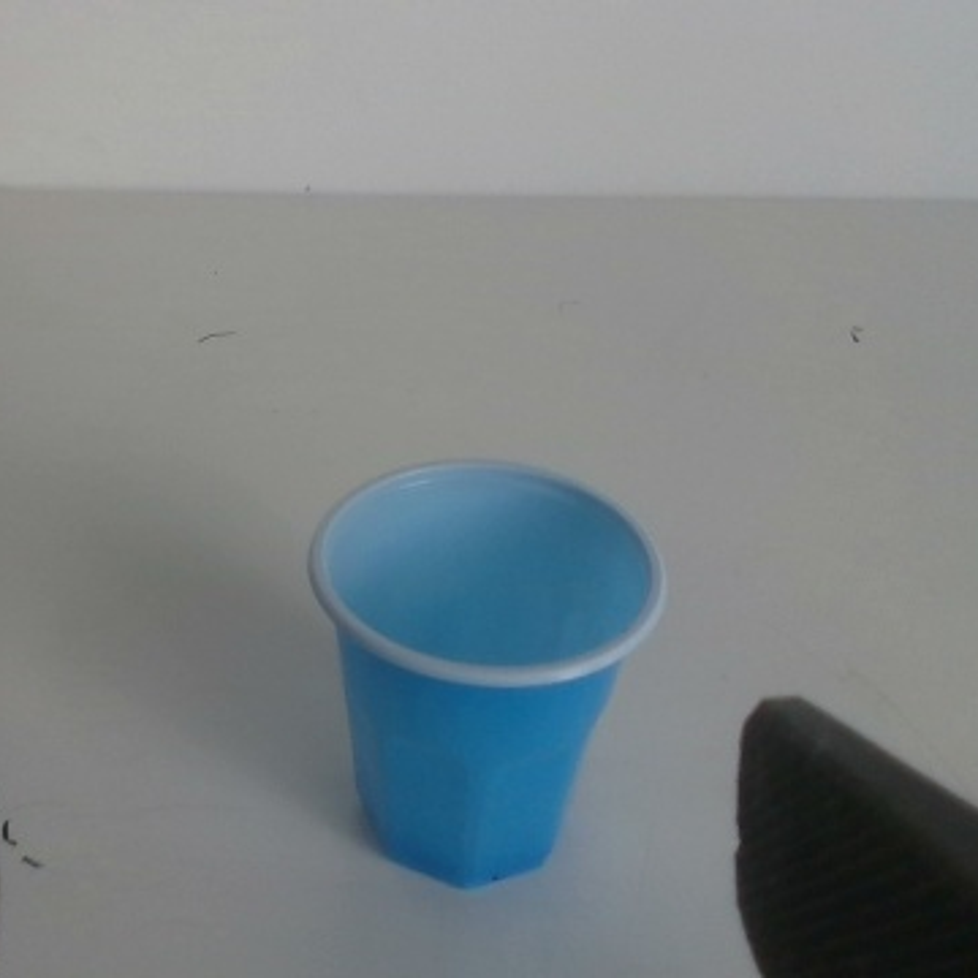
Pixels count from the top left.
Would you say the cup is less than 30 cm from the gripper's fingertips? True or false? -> True
